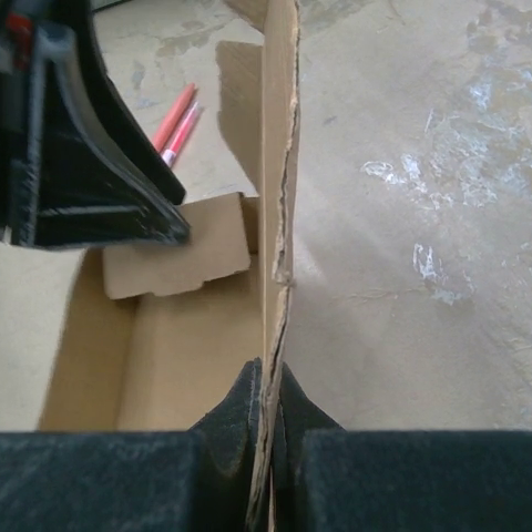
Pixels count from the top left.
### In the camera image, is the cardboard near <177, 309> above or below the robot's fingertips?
above

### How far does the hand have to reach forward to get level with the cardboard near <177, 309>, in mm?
about 131mm

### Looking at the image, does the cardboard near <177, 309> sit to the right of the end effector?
no

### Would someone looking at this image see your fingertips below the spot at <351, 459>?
no

